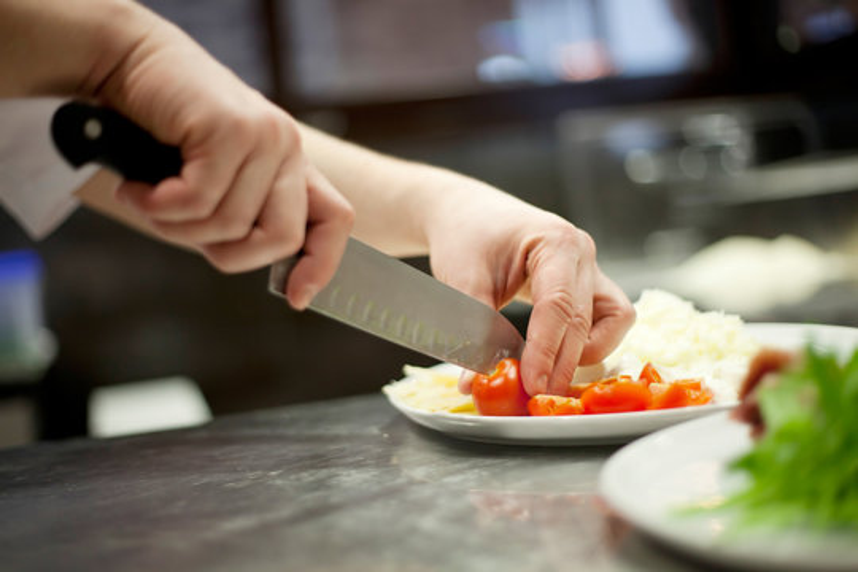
Does the chef's knife located at x=359, y=267 measure wider than 0.1 m across? Write 1 for yes and 0 for no.
0
What is the distance between the camera and the sliced tomato located at x=615, y=398, in m? Tell me briefly.
About 0.724 m from the camera.
how far is the chef's knife located at x=359, y=267 from the sliced tomato located at x=615, y=398 in real life
[m] Tell me briefly.
Roughly 0.159 m.
